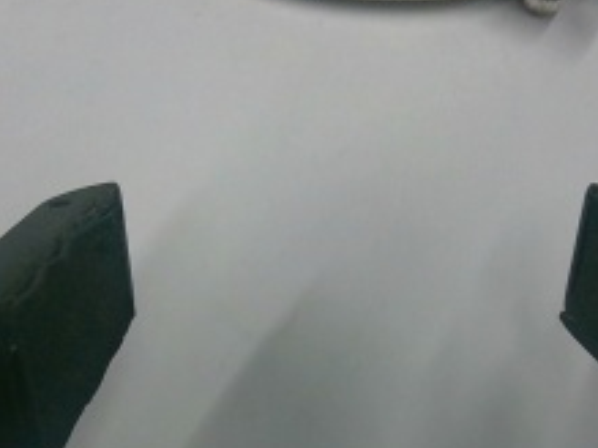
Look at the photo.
The surface at 247,427 has a depth from the camera of 11.7 centimetres.
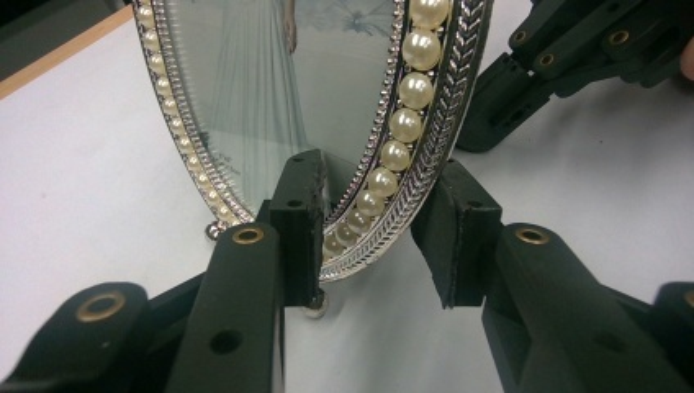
The surface at 555,284 has a depth from the camera of 6.1 centimetres.
